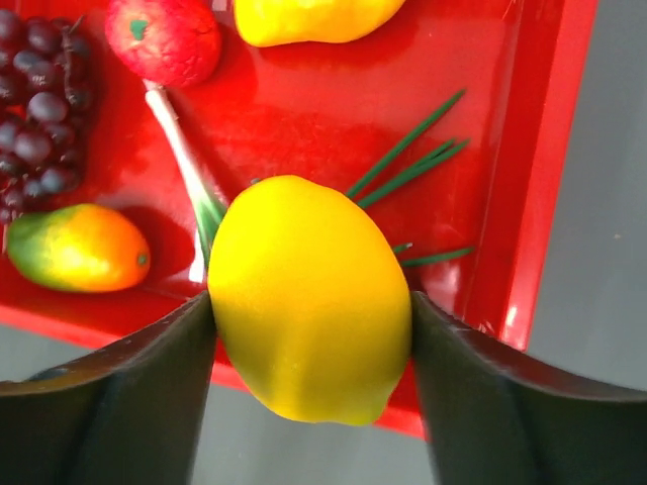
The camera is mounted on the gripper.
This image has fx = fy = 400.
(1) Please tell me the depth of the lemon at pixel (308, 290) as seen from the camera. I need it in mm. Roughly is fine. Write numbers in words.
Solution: One hundred fifteen millimetres
